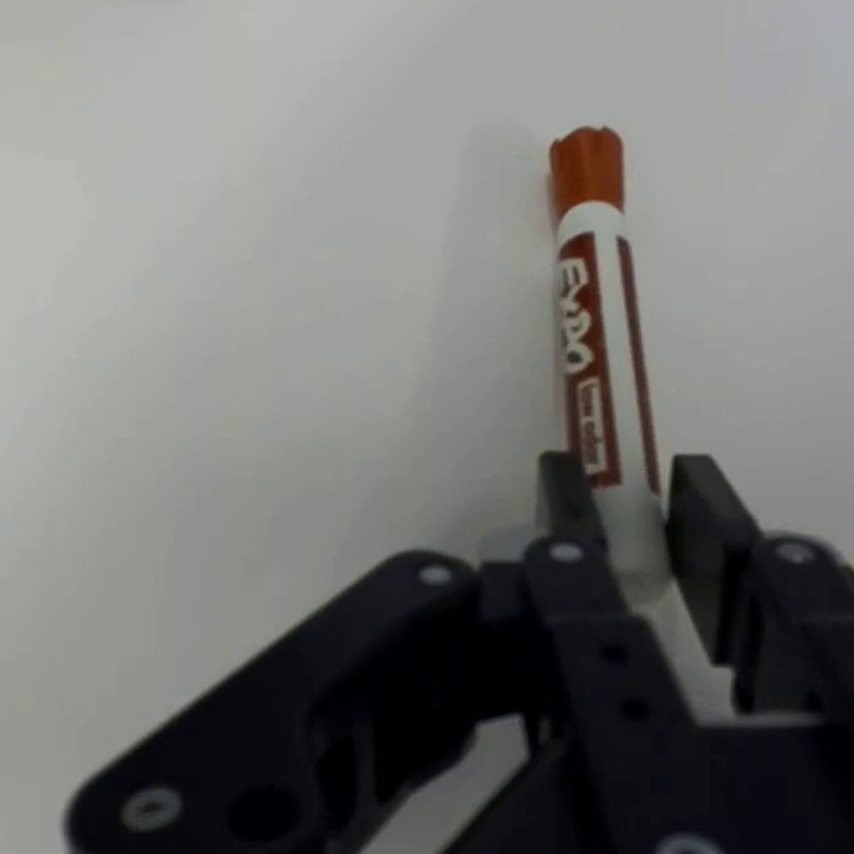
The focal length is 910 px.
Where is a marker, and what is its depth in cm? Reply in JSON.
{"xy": [603, 344], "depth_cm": 19.4}
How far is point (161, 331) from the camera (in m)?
0.18
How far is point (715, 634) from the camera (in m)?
0.14
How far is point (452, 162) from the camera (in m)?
0.22
